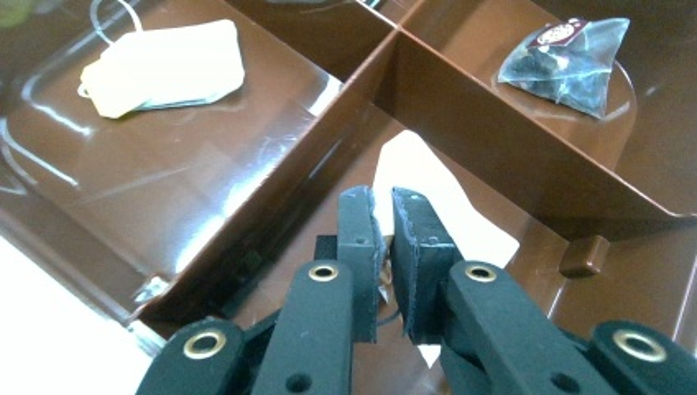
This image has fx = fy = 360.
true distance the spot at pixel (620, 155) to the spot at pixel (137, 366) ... 9.7 inches
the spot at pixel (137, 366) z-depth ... 5.2 inches
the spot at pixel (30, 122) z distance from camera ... 5.8 inches
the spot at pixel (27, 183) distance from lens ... 5.5 inches
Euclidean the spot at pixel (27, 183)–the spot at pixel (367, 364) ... 6.0 inches
